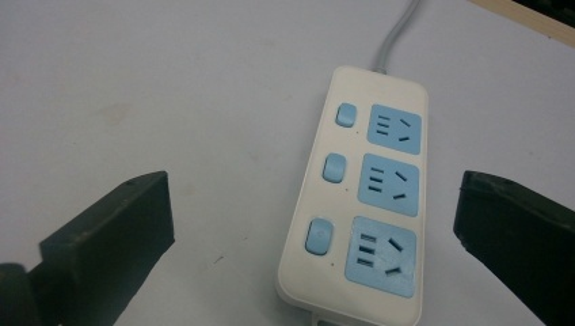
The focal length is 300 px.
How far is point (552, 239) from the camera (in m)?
0.064
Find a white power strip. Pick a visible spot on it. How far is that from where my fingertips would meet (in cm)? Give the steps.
Where the fingertips would meet: pixel (310, 179), depth ≈ 11.2 cm
White power strip: pixel (365, 197), depth ≈ 16.5 cm
Forward = object depth - fingertip depth = 16.5 - 11.2 = 5.3 cm
Right of the fingertips ≈ 3.5 cm
Down from the fingertips ≈ 1.3 cm
Straight-line distance = √(forward² + right² + down²) = √(5.3² + 3.5² + 1.3²) = 6.5 cm
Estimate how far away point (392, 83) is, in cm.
21.6
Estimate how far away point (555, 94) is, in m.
0.268
